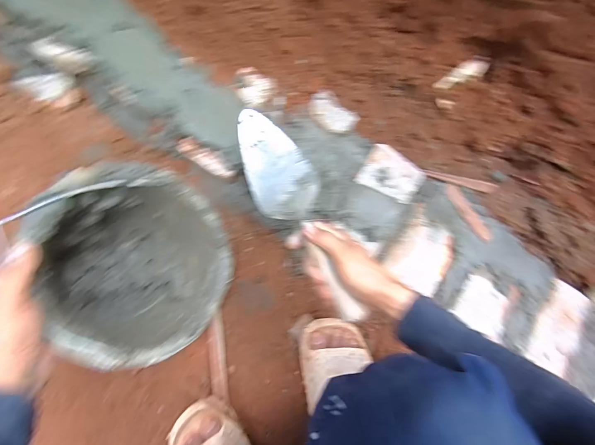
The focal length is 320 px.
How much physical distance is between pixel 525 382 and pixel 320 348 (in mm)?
312

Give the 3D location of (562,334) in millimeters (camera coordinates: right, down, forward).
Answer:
(512, 217, 615)

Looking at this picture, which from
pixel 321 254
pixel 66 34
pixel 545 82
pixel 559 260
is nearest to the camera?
pixel 321 254

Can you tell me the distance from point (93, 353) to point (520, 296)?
2.321 ft

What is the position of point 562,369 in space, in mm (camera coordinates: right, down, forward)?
(502, 280, 604)

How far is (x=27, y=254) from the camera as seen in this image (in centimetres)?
31.8

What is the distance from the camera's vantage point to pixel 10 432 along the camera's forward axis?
28.2 cm

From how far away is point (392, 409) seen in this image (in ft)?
0.640

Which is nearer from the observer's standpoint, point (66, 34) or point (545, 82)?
point (545, 82)

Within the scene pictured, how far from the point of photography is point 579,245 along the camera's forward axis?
61.6 centimetres

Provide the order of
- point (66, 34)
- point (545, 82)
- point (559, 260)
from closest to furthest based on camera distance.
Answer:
point (545, 82) → point (66, 34) → point (559, 260)

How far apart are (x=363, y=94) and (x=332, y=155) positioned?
0.485 ft

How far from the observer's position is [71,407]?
1.758ft

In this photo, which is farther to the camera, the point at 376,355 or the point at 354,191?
the point at 376,355

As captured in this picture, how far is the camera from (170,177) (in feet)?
1.501

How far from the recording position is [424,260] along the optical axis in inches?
23.34

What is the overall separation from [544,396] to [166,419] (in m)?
0.557

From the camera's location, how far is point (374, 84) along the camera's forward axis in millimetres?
598

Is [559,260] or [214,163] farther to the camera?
[559,260]

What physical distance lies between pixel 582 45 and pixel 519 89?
0.086m

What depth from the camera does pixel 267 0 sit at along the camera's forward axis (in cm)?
55.6

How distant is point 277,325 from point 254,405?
14.6 centimetres

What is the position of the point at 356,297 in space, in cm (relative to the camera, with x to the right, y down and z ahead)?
(7.3, 9.2, 38.9)
